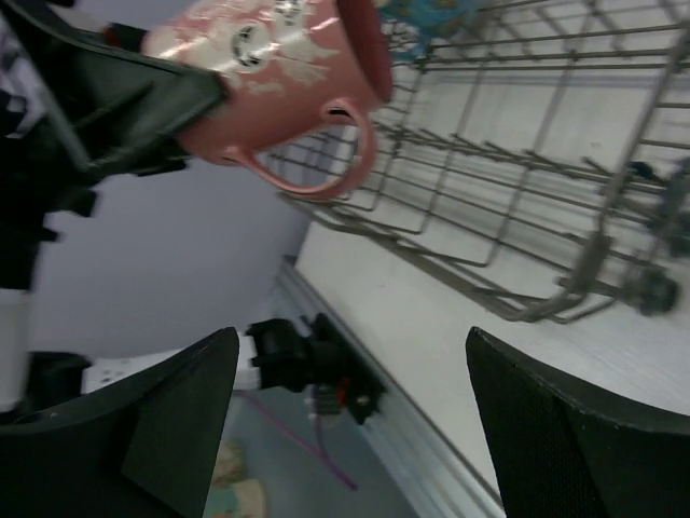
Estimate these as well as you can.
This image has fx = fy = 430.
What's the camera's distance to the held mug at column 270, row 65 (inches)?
Around 7.6 in.

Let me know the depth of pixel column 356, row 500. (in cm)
Around 57.0 cm.

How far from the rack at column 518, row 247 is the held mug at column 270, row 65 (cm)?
Around 32.6 cm.

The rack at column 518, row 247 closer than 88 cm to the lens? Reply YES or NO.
YES.

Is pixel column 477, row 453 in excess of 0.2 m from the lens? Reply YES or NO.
YES.

